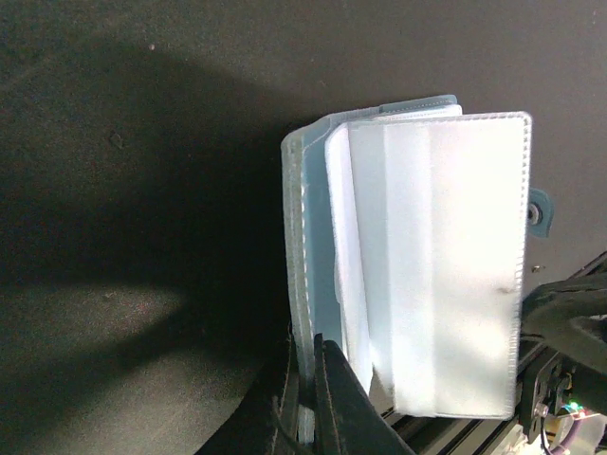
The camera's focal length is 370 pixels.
Operator: Could you check which is nearer to the camera, point x=206, y=397 or point x=41, y=80?
Robot: point x=41, y=80
Operator: Could you check which is nearer to the camera, point x=411, y=141 or point x=332, y=351?
Robot: point x=332, y=351
Operator: If you measured straight from point x=73, y=336 to point x=160, y=370 with a ruler, what would you get? Report lengths in millimetres.
Robot: approx. 25mm
